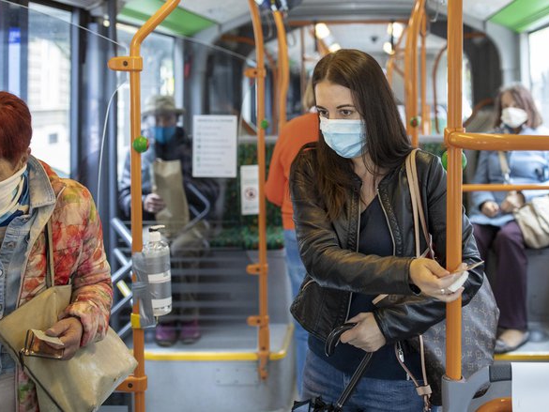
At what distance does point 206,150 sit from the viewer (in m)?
4.34

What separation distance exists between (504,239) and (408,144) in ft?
9.24

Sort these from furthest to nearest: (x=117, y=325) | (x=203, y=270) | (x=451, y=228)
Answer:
(x=203, y=270) > (x=117, y=325) > (x=451, y=228)

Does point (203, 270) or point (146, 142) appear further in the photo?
point (203, 270)

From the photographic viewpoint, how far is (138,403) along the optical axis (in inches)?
99.3

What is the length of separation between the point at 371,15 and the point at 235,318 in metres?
4.34

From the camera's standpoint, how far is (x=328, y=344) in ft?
5.91

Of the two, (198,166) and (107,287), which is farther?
(198,166)

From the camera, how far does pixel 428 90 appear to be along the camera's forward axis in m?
9.19

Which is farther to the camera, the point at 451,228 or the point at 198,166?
the point at 198,166

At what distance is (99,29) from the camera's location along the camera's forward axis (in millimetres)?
3414

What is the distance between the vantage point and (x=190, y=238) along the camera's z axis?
14.6ft

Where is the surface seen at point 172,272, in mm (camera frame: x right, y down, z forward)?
(-573, 373, 4368)

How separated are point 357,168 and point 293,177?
6.2 inches

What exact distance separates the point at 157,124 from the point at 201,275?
91cm

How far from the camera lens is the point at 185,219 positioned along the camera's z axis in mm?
4368

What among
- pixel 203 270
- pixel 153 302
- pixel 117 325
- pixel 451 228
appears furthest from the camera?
pixel 203 270

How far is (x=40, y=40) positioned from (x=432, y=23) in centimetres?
540

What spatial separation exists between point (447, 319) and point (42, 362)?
894mm

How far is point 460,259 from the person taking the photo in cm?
168

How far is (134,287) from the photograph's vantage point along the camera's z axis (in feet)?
8.15

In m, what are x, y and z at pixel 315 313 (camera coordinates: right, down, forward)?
(0.10, 0.26, 1.87)

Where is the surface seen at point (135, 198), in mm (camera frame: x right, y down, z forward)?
(-447, -24, 2509)
